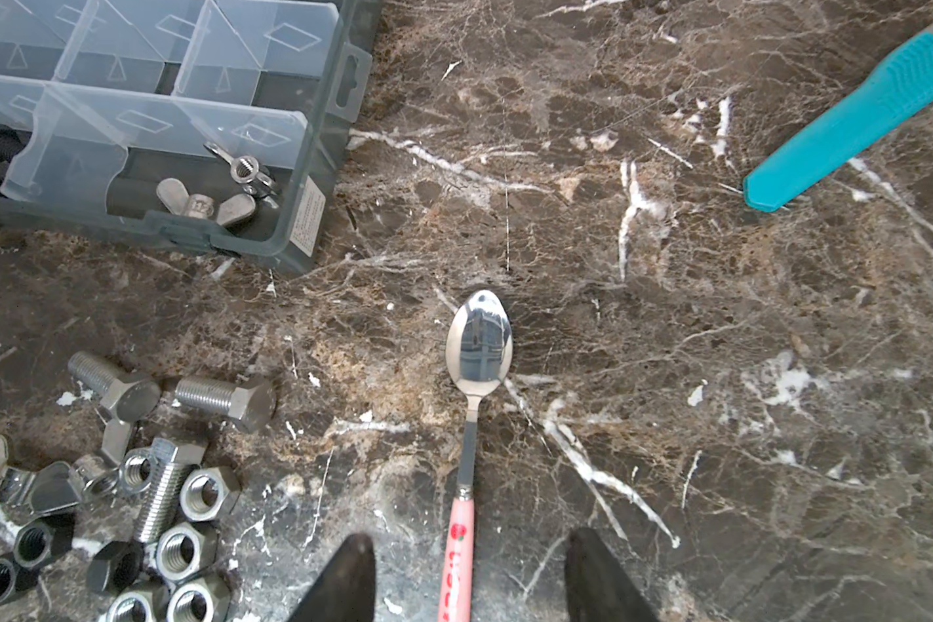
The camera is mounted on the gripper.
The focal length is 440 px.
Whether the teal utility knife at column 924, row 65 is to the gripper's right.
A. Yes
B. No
A.
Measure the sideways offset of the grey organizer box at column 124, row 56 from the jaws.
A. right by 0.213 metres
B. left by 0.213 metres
B.
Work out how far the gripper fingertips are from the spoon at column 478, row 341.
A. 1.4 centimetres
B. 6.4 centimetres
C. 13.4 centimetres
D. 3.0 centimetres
C.
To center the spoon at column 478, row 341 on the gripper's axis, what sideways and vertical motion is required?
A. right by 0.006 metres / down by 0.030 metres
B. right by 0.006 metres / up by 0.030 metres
A.
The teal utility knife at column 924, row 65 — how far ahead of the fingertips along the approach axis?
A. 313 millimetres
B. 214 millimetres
B.
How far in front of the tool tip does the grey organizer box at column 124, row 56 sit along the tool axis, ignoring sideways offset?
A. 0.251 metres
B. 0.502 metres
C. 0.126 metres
A.
